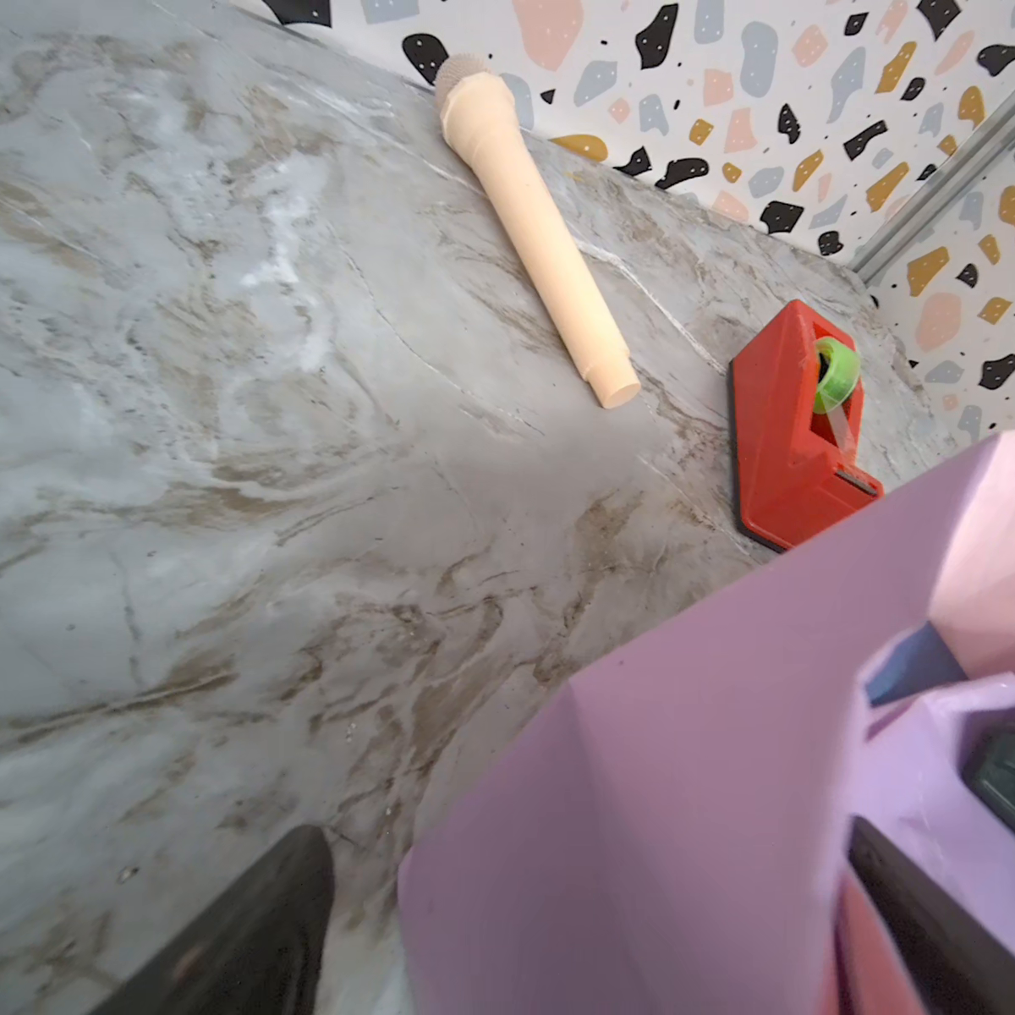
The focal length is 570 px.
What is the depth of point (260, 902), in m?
0.076
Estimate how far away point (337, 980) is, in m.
0.164
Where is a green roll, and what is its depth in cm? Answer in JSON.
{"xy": [838, 361], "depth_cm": 35.1}
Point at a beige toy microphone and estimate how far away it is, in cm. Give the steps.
Position in the image: (471, 93)
Endpoints: (451, 56), (611, 408)
Size in pixels = √((611 - 451)² + (408 - 56)²) = 387 px
Real size ≈ 23.2 cm
Depth = focal length · real size / size in pixels = 570 · 23.2 / 387 = 34.2 cm
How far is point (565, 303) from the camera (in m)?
0.329
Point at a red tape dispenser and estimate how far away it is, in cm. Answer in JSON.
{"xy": [804, 484], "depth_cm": 31.8}
